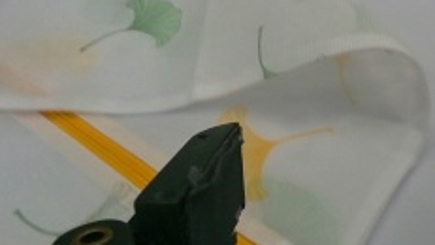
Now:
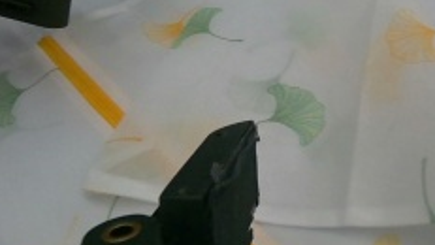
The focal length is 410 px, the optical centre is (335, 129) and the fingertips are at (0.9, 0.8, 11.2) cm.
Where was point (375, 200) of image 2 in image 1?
[218, 72]
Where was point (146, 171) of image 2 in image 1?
out of view
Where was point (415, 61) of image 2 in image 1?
out of view
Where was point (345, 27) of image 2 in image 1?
out of view
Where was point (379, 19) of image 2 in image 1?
out of view
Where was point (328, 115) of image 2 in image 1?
[184, 17]
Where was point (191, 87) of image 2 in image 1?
[44, 10]
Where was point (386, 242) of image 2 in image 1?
[235, 113]
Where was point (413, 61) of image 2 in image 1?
out of view
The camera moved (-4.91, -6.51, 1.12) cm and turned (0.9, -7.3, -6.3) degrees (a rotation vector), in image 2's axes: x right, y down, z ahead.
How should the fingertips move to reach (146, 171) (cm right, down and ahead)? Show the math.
Match in image 1: out of view, so can't triangulate
Estimated depth ≈ 24.1 cm
Right of the camera = (x - centre x) * depth / focal length = (146 - 335) * 24.1 / 410 = -11.1 cm
Down from the camera = (y - centre y) * depth / focal length = (171 - 129) * 24.1 / 410 = 2.5 cm
Offset = (right, down, depth) - fingertips = (-11.1, 2.5, 24.1) - (0.9, 0.8, 11.2) = (-12.0, 1.7, 12.9) cm
If I closed now, would that point be between the fingertips? no
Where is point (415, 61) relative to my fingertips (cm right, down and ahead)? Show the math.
Match in image 1: out of view, so can't triangulate
Estimated depth ≈ 25.1 cm
Right of the camera = (x - centre x) * depth / focal length = (415 - 335) * 25.1 / 410 = 4.9 cm
Down from the camera = (y - centre y) * depth / focal length = (61 - 129) * 25.1 / 410 = -4.2 cm
Offset = (right, down, depth) - fingertips = (4.9, -4.2, 25.1) - (0.9, 0.8, 11.2) = (4.0, -5.0, 13.9) cm
If I closed now, would that point be between the fingertips? no
